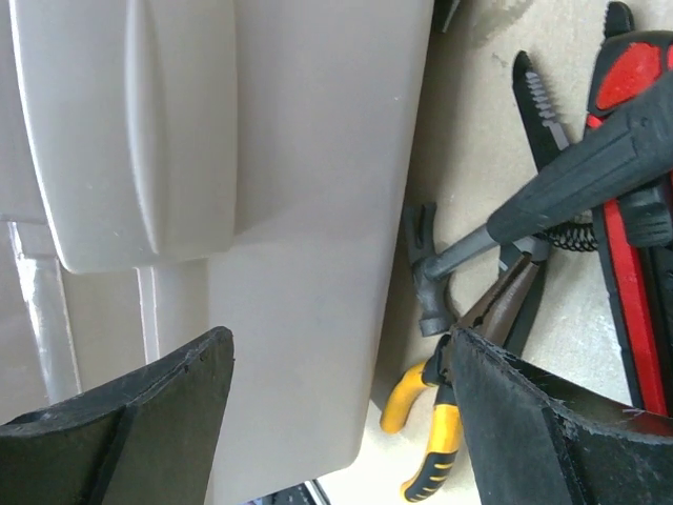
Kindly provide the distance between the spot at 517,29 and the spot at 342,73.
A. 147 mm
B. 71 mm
B
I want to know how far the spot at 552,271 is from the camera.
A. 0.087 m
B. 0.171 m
B
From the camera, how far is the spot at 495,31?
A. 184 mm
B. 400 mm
A
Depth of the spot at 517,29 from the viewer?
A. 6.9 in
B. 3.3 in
A
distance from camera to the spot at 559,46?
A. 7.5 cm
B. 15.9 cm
B
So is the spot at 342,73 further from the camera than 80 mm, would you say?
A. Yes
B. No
A
